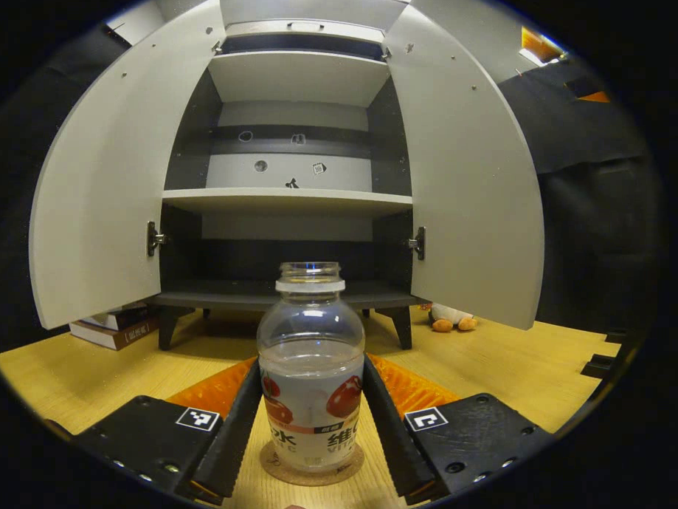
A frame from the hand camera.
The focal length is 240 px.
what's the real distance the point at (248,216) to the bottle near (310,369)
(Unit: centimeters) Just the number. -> 53.6
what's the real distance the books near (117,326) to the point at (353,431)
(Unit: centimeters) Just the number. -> 43.8
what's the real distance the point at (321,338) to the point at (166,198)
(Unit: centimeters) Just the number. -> 37.1
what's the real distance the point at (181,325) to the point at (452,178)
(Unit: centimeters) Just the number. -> 65.3
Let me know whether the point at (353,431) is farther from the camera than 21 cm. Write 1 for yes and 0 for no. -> 0
